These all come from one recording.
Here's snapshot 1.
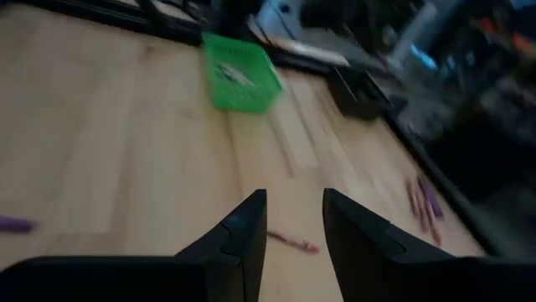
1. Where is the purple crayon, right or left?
left
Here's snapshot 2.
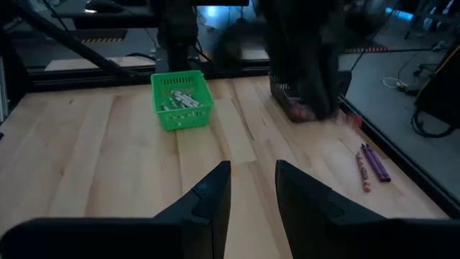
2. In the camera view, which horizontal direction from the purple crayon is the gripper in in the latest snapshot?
left
